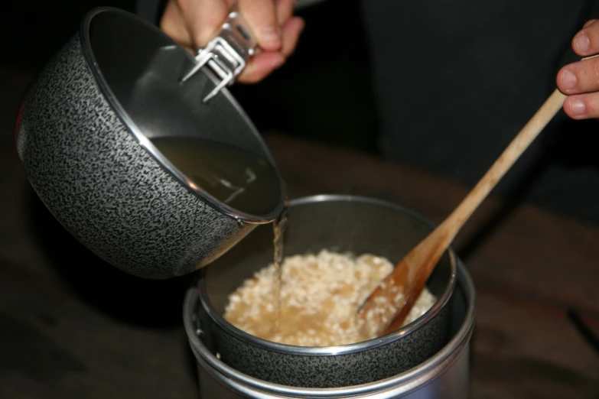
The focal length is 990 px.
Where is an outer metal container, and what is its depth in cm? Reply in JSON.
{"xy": [399, 385], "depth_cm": 62.5}
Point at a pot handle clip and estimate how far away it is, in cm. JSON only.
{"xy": [226, 52], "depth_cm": 72.1}
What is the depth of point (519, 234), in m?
0.910
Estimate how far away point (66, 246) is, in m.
0.918
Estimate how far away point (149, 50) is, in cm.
69.7
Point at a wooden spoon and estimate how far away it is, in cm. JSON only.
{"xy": [437, 243], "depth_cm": 71.2}
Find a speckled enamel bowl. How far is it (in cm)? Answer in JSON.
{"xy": [121, 154], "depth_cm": 58.2}
